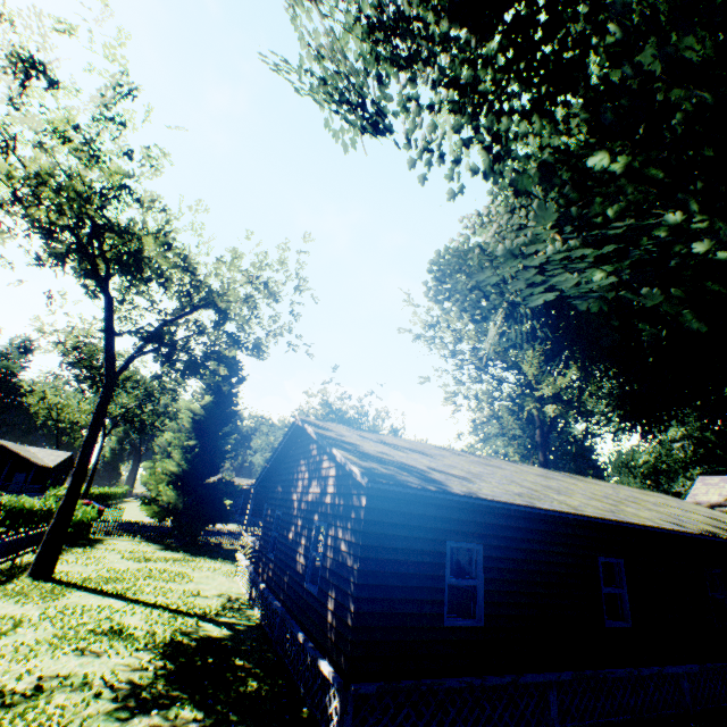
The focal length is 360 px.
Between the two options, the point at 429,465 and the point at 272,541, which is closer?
the point at 429,465

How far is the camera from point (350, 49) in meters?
9.22

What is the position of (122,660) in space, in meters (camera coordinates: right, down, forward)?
(-5.72, 7.04, 8.61)

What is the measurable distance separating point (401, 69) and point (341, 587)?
1082 cm

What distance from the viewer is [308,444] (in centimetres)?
1264

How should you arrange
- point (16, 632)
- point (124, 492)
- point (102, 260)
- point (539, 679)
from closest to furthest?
point (539, 679) → point (16, 632) → point (102, 260) → point (124, 492)

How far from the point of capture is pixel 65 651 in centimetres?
857

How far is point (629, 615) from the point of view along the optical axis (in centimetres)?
971

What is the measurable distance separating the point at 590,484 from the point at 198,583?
58.3 feet

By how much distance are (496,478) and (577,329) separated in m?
7.02

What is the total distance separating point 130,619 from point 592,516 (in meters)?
13.5

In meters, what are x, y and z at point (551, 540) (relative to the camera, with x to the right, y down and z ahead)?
(4.84, 4.55, 9.36)

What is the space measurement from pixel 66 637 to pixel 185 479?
18.7m

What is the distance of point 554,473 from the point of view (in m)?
16.1

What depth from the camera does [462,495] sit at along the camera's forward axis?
712 cm

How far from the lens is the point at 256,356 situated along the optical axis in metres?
21.3

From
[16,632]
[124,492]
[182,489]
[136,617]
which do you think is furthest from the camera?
[124,492]

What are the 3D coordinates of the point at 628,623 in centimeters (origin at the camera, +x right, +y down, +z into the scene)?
(705, 690, 966)

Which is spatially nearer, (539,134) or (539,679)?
(539,134)

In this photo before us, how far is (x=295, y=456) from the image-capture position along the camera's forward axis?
13797mm

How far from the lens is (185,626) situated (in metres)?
11.2

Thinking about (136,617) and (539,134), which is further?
(136,617)

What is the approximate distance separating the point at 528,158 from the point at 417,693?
12.5 m
